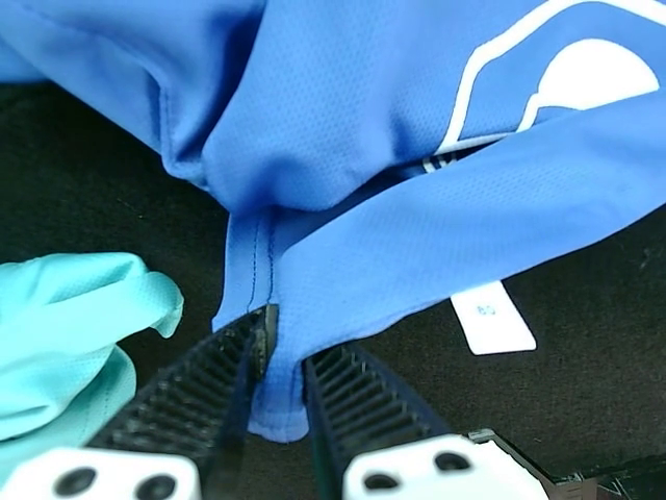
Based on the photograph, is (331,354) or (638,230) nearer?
(331,354)

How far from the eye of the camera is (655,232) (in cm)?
18.0

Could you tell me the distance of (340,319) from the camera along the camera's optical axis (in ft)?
0.390

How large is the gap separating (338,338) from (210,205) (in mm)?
93

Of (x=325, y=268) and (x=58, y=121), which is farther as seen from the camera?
(x=58, y=121)

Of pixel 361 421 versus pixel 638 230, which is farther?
pixel 638 230

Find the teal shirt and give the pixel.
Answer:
[68, 333]

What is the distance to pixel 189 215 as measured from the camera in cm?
18.6

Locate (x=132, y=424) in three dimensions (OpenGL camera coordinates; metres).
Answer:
(-0.036, -0.031, -0.084)

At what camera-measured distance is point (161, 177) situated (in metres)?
0.182

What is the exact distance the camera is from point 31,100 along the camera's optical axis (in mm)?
174

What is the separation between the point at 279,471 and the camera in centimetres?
22.6

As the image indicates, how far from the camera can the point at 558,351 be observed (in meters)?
0.198

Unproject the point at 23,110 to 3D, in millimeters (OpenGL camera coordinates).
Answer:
(-116, 51, -176)

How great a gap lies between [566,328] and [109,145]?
0.640 ft

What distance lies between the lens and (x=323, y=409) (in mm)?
96

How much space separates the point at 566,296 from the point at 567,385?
4.3 cm

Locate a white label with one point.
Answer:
[491, 322]
